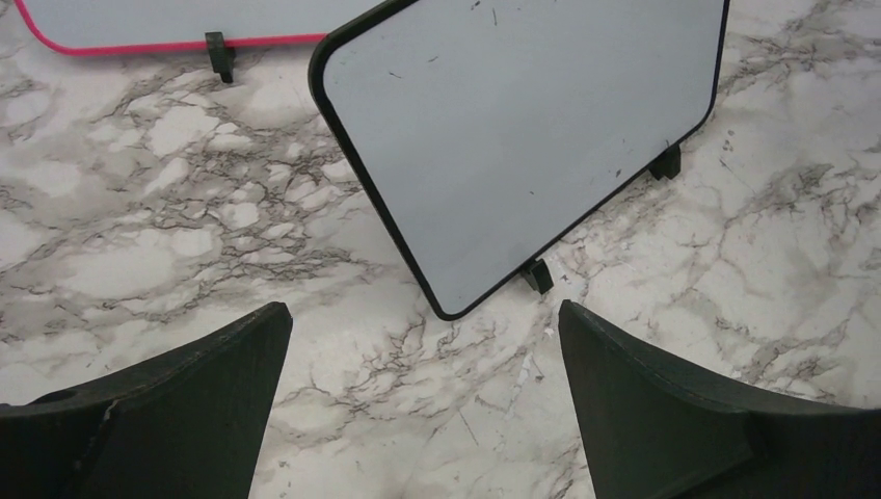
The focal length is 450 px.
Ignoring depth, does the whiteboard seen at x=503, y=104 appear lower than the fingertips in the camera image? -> no
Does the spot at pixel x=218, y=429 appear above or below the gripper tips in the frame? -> below
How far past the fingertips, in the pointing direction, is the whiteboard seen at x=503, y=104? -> 0.147m
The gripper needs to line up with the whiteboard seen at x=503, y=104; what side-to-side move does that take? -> 0.042m to the right
